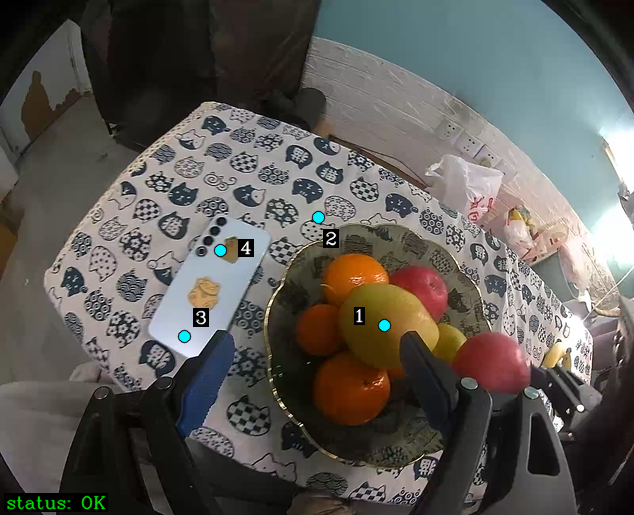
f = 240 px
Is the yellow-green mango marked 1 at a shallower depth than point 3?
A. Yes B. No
A.
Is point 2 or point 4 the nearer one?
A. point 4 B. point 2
A.
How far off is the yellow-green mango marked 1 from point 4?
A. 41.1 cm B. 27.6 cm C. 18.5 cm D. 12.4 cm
C.
